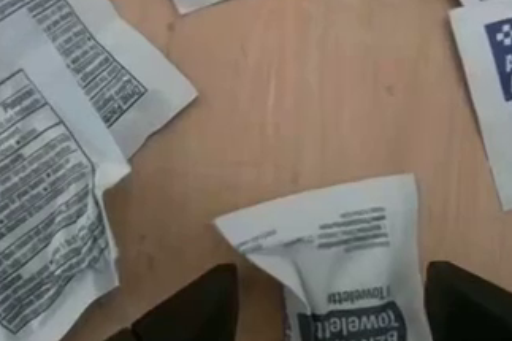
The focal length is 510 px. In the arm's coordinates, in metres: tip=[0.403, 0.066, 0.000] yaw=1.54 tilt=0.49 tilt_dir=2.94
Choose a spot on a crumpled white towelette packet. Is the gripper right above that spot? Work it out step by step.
Crumpled white towelette packet: pixel (335, 302)
Going straight down, the gripper lands at: (328, 279)
Gap right in the picture ~ 0.001 m
Gap up in the picture ~ -0.005 m
Picture right, in the arm's axes = (cos(yaw), sin(yaw)) = (cos(1.54), sin(1.54)) = (0.031, 1.000)
Picture up, in the arm's axes = (-sin(yaw), cos(yaw)) = (-1.000, 0.031)
Move = gap right * picture right + gap up * picture up = 0.001 * (0.031, 1.000) + (-0.005) * (-1.000, 0.031) = (0.005, 0.001) m
New position = tip + move = (0.403, 0.066) + (0.005, 0.001) = (0.408, 0.067) m
Distance to move = sqrt(0.005**2 + 0.001**2) = 0.005 m
Lined up (within 0.02 m)? 0.005 < 0.02, so yes
